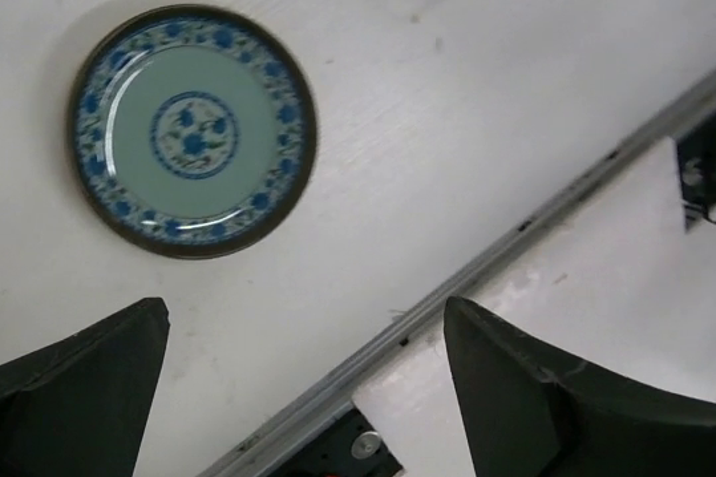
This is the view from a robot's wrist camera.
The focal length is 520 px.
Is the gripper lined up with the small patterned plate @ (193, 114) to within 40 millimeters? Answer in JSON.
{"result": false}
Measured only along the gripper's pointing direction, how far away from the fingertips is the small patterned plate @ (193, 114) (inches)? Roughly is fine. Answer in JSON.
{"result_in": 7}
